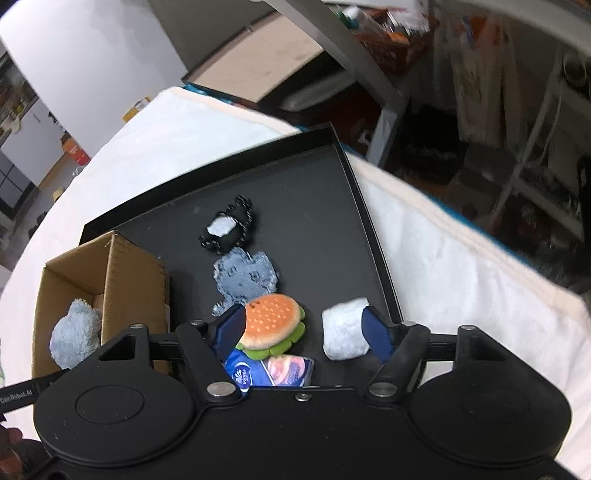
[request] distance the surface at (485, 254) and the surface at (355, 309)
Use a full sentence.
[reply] From the surface at (485, 254) to the surface at (355, 309) it is 5.2 inches.
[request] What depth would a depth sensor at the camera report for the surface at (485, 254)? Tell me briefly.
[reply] The surface at (485, 254) sits 8.3 inches from the camera.
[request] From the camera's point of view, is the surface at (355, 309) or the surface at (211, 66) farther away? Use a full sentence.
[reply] Of the surface at (211, 66) and the surface at (355, 309), the one sitting further away is the surface at (211, 66).
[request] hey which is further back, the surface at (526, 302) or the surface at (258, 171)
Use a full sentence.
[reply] Of the surface at (526, 302) and the surface at (258, 171), the one sitting further away is the surface at (258, 171).
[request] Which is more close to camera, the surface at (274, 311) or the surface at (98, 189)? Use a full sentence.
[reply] In the comparison between the surface at (274, 311) and the surface at (98, 189), the closer to the camera is the surface at (274, 311).
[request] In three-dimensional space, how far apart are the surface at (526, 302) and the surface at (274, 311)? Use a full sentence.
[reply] The estimated distance from the surface at (274, 311) to the surface at (526, 302) is 8.7 inches.
